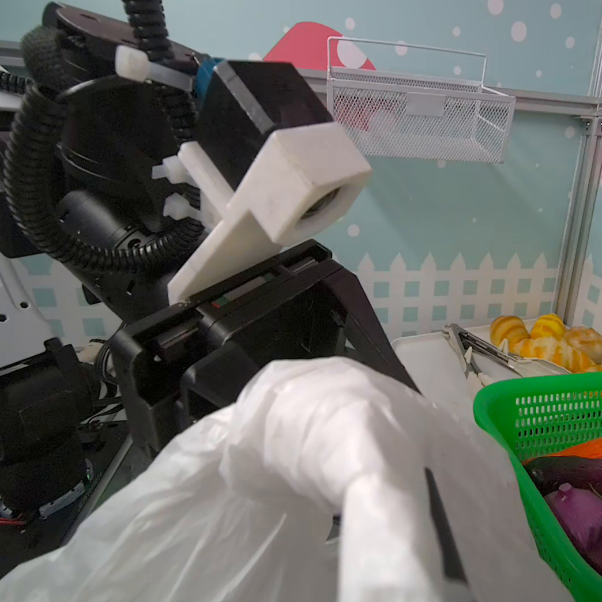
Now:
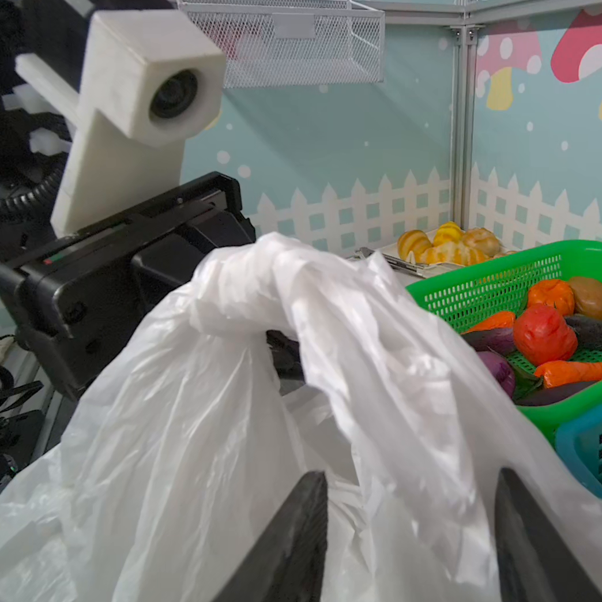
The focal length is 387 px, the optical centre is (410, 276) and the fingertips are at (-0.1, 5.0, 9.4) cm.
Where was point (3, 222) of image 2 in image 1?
[117, 271]
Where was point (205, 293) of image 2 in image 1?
[246, 433]
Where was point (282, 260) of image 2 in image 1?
[341, 418]
